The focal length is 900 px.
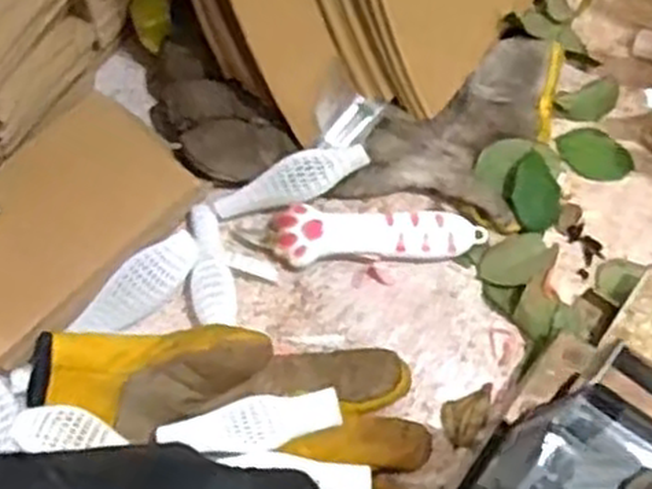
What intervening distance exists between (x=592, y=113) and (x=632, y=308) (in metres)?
0.129

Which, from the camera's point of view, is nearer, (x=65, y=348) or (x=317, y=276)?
(x=65, y=348)

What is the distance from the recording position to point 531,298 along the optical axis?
1.629 feet

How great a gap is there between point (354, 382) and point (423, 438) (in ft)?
0.150

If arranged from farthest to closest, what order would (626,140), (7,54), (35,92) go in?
(626,140) → (35,92) → (7,54)

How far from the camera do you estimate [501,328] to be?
1.638ft

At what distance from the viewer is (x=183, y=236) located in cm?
48.5

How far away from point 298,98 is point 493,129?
12.3 cm

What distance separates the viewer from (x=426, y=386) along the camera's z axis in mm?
489

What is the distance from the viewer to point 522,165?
0.514 metres

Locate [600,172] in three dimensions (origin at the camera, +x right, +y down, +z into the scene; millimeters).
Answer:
(164, -43, 541)

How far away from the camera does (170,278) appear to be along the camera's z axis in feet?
1.574

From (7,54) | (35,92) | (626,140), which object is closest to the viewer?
(7,54)

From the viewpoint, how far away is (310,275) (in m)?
0.505

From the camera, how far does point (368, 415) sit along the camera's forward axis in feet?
1.530

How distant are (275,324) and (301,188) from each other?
0.077m

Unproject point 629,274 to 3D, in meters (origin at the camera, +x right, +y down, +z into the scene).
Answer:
(0.172, 0.017, 0.513)

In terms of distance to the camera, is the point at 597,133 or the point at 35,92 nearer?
the point at 35,92

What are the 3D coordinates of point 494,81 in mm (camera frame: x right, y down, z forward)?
(103, -99, 549)

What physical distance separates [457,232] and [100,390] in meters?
0.212

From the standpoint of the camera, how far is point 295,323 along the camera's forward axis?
49.8 centimetres

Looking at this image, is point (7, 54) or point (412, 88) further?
point (412, 88)

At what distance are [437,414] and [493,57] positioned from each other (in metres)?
0.222
